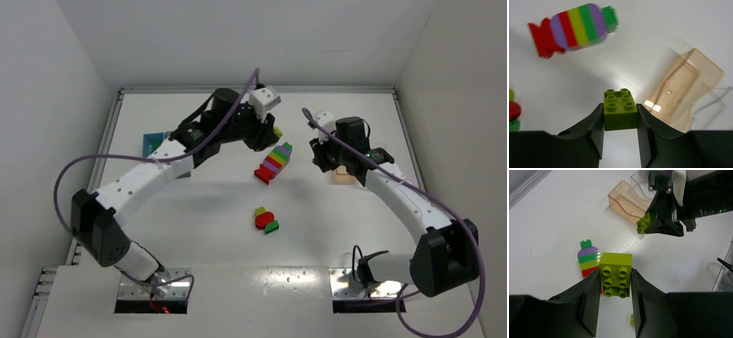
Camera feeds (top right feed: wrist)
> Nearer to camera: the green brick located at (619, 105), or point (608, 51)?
The green brick located at (619, 105) sits closer.
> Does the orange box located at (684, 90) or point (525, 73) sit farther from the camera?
The orange box located at (684, 90) is the farther one.
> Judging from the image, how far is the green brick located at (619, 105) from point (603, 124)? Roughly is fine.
Roughly 23 mm in a straight line.
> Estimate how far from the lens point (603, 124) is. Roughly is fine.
Its depth is about 121 mm.
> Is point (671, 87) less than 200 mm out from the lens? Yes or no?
no
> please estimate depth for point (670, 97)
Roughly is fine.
It's roughly 317 mm from the lens.
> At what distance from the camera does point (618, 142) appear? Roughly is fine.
It's about 305 mm away.
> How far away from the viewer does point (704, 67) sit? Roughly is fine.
Maybe 284 mm.
